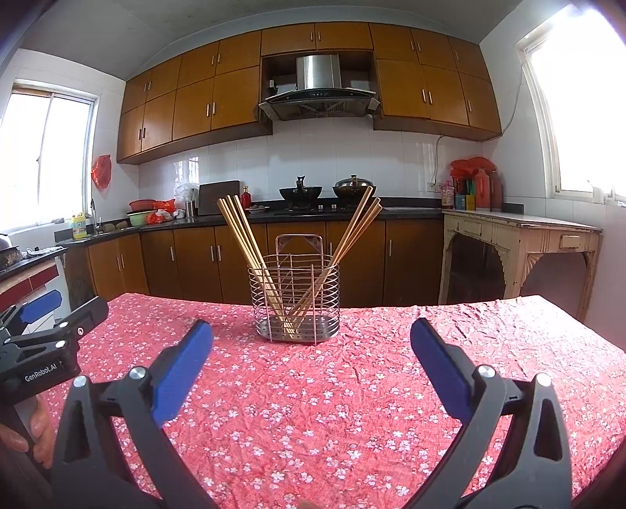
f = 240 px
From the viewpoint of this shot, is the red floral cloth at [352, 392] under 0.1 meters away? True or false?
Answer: false
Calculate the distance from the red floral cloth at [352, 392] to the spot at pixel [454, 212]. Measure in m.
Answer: Around 1.26 meters, point to point.
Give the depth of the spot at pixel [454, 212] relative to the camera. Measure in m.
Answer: I'd say 1.18 meters.
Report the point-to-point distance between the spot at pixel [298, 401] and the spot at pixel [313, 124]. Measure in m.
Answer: Around 2.04 meters.
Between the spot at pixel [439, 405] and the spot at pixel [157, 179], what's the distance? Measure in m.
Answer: I'd say 2.75 meters.
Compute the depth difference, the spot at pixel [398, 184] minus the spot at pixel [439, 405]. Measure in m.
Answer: 1.66 meters.
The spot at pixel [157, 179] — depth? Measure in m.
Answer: I'd say 2.07 meters.
